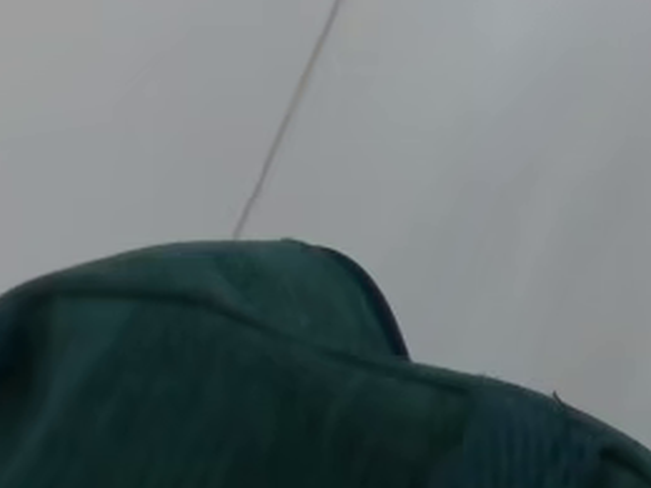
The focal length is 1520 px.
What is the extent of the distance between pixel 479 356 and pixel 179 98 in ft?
1.054

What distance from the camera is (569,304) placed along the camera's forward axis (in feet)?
3.004

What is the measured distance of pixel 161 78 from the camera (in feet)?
1.865

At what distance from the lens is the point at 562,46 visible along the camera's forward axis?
31.44 inches

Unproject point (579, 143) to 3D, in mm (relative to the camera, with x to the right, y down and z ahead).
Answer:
(142, -56, 851)

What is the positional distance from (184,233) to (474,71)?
7.85 inches

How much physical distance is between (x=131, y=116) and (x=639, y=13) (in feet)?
1.289

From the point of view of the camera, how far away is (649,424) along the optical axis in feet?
3.580

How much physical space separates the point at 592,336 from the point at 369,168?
0.318 m

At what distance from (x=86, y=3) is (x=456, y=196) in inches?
11.22

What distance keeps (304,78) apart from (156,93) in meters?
0.085

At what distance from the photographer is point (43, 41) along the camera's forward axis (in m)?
0.519

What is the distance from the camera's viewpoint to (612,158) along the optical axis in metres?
0.890

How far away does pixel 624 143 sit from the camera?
2.951 feet

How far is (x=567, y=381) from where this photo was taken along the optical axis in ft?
3.127

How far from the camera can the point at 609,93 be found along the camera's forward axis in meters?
0.859

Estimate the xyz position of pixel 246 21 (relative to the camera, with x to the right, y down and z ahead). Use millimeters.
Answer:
(-30, -86, 596)

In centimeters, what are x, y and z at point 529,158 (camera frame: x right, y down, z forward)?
(10.9, -4.6, 81.2)
